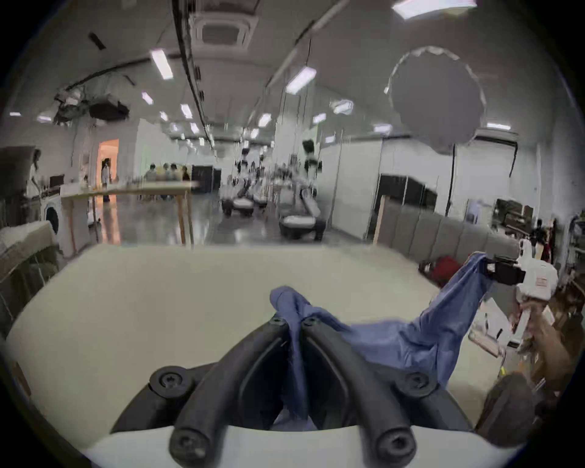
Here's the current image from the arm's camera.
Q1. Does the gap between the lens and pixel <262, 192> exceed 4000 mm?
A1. yes

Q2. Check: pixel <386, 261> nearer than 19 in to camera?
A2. no

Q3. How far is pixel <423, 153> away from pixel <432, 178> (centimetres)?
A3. About 108.0 cm apart.

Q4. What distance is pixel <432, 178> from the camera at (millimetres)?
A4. Its depth is about 4805 mm.

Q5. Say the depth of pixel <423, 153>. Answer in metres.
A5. Approximately 4.999 m.

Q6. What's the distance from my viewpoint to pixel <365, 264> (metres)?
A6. Looks like 0.942 m.

